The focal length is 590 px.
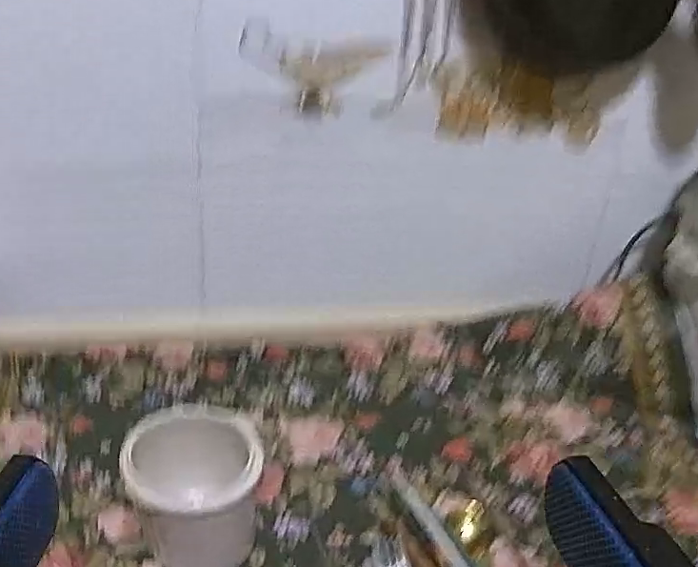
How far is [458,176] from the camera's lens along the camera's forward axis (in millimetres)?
564

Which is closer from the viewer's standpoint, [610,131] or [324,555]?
[324,555]

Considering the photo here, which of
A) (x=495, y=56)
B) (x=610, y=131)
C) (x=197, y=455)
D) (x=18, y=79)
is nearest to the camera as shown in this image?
(x=197, y=455)

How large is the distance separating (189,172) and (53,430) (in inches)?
10.41

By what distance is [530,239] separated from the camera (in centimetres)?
62.1

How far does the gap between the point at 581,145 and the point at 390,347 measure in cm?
29.7

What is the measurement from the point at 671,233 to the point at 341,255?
42.6 cm

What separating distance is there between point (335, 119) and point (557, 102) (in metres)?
0.23

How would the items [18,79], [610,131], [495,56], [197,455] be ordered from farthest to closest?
[610,131] > [495,56] > [18,79] > [197,455]

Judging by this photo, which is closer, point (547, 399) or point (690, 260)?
point (690, 260)

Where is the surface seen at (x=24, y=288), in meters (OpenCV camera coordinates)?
(-0.316, 0.003, 0.510)

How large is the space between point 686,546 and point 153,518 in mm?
431

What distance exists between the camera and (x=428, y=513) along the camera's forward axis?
439 millimetres

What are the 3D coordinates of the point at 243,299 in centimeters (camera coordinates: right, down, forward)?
(-10.5, 1.6, 57.4)

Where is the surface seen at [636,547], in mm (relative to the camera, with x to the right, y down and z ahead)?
(48, 43, 81)

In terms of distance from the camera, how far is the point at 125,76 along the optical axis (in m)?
0.44

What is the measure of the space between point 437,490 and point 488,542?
0.07 meters

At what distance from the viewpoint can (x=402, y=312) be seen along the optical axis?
0.62m

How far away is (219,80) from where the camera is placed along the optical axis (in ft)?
1.53

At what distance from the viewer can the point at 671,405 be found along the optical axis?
550 millimetres

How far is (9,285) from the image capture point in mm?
505

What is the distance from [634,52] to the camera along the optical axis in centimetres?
48.1

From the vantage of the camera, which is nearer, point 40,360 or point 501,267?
point 40,360
